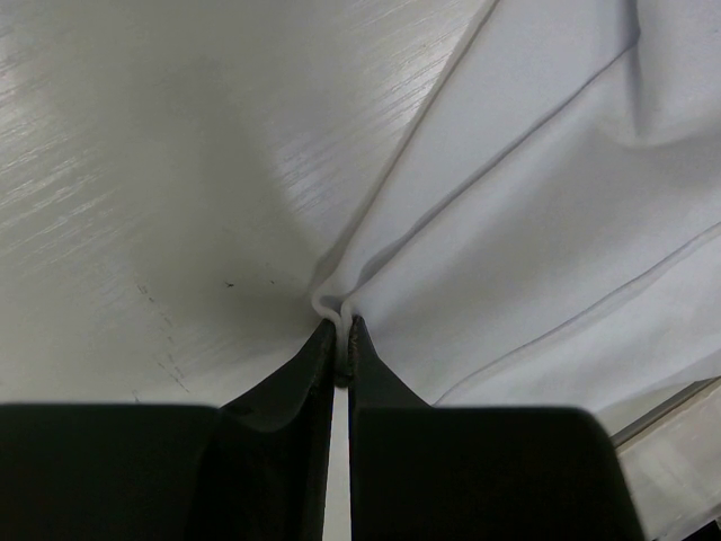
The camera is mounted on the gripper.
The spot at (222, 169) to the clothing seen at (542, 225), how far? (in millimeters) 110mm
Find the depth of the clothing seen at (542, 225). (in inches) 6.2in
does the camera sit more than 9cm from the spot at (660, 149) yes
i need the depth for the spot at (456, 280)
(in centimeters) 15.6cm
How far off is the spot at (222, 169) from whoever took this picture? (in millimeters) 106mm
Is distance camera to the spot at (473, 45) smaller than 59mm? no
